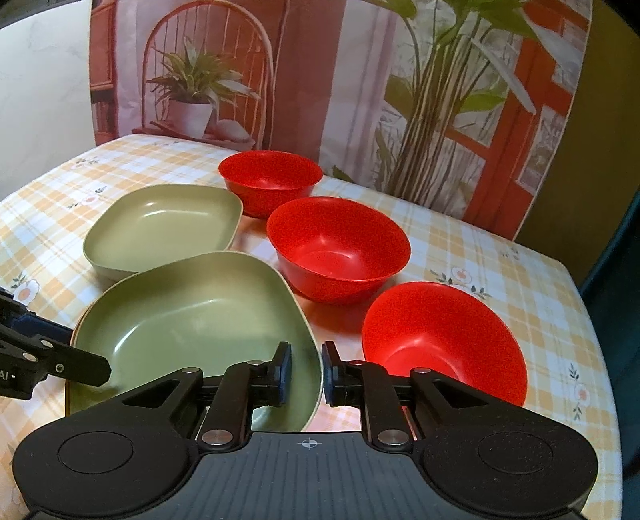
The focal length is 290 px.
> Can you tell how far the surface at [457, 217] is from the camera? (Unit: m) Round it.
0.46 m.
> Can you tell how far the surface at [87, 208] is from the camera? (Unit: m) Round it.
0.31 m.
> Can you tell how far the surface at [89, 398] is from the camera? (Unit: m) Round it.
0.12 m.
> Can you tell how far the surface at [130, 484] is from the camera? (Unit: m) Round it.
0.04 m.
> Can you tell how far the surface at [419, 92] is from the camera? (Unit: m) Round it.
0.38 m.
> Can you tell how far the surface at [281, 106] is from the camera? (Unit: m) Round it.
0.50 m.
